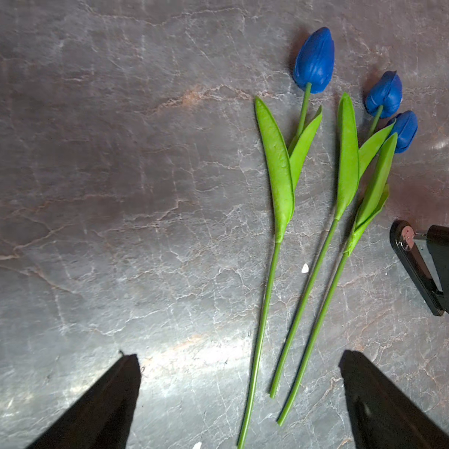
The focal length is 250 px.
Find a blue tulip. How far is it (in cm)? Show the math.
Location: (315, 60)
Edge pixels: (297, 55), (333, 63)
Size in pixels = √((333 − 297)² + (63 − 55)²) = 37 px
Physical size ≈ 3.1 cm
Depth = focal length × physical size ÷ size in pixels = 250 × 3.1 ÷ 37 = 20.9 cm
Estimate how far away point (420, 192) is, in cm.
33.4
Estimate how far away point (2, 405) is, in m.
0.137
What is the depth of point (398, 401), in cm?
6.8
